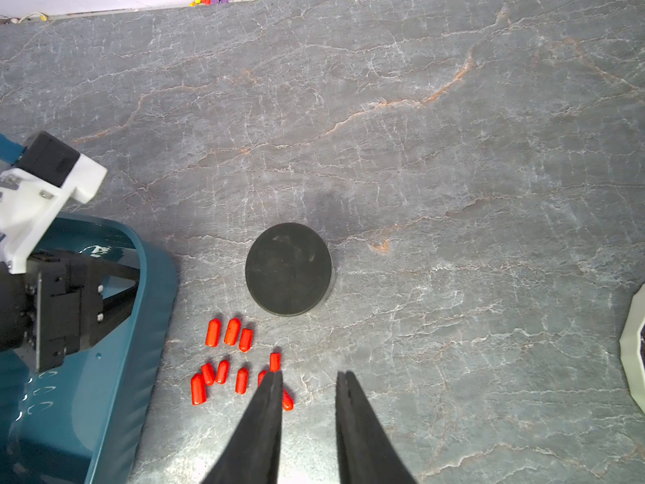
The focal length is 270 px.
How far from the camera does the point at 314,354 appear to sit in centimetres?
25.2

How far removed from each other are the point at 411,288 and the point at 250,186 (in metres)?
0.19

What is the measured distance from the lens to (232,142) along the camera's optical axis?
0.31 m

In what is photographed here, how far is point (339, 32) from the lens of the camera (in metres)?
0.32

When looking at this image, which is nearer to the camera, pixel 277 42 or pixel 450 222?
pixel 450 222

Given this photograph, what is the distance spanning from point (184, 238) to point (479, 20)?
39.9cm

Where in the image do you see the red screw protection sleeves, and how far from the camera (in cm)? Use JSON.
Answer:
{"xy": [242, 382], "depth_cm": 24.6}

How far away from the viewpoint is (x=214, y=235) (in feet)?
0.93

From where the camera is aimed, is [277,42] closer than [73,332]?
No

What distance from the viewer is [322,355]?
25.1cm

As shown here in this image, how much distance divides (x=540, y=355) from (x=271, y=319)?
232 mm

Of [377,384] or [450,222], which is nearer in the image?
[377,384]

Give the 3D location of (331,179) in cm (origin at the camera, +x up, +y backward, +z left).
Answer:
(6.2, -28.6, -0.9)

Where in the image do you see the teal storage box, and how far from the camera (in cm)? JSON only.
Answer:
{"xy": [85, 419], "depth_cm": 25.5}

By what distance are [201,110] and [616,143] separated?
43.2 cm

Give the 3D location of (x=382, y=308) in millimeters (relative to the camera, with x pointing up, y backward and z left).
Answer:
(-57, -256, -55)

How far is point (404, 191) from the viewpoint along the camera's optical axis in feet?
0.91

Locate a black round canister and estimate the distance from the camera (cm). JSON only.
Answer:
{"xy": [288, 274], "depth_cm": 21.0}

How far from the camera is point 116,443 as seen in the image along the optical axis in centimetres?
20.4

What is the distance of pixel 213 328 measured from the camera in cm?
25.6
